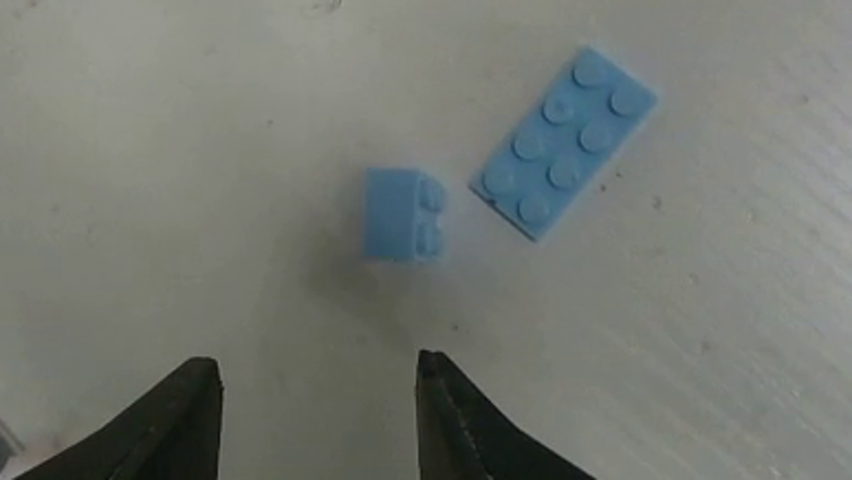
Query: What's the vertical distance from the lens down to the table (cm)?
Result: 15.7 cm.
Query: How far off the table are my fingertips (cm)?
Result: 1.7 cm.
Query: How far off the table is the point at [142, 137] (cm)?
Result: 0.0 cm.
